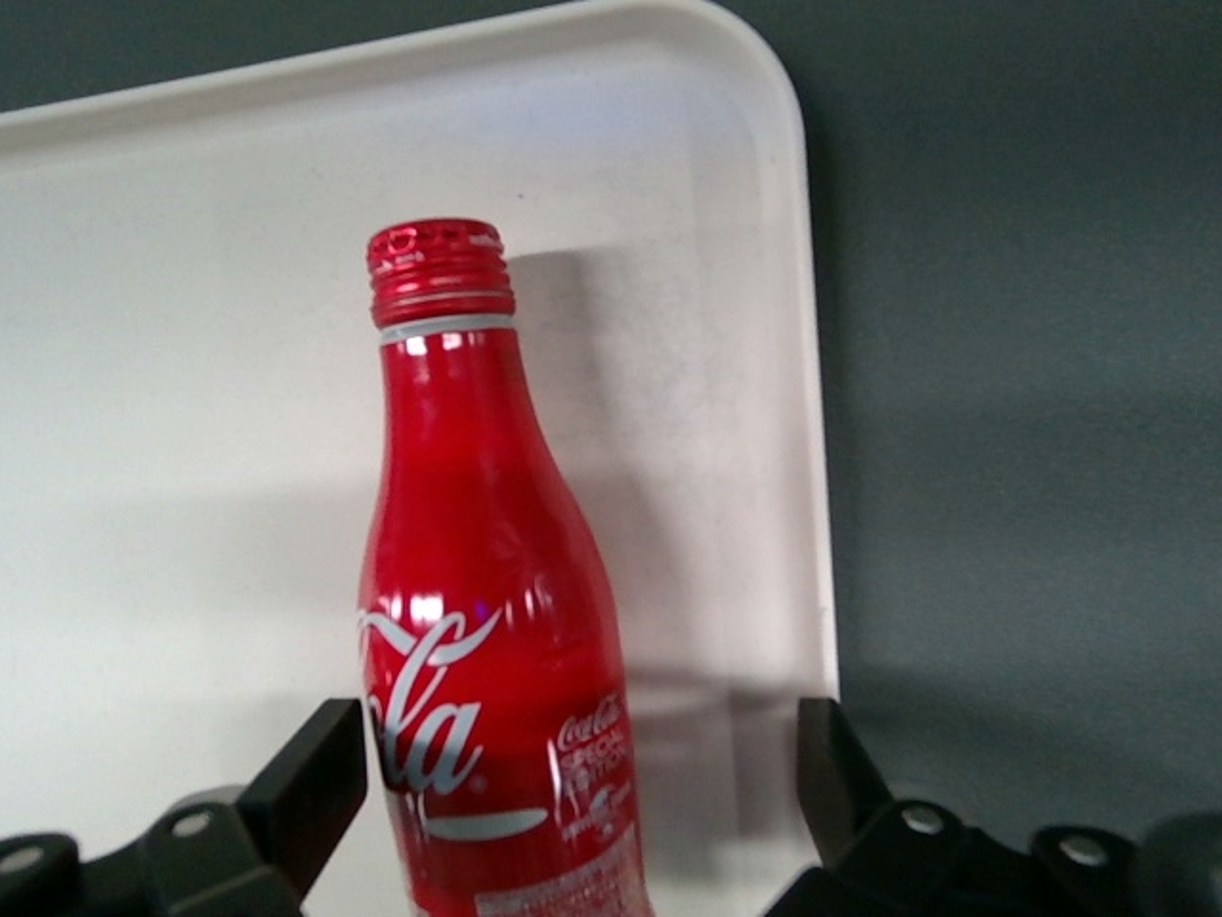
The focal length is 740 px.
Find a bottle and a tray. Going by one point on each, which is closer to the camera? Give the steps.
Bottle: pixel (489, 648), depth ≈ 13.1 cm
Tray: pixel (191, 342), depth ≈ 19.5 cm
Comparison: 13.1 < 19.5
Answer: bottle
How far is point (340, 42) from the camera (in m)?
0.183
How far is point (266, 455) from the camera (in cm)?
19.3
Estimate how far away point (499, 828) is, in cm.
13.2
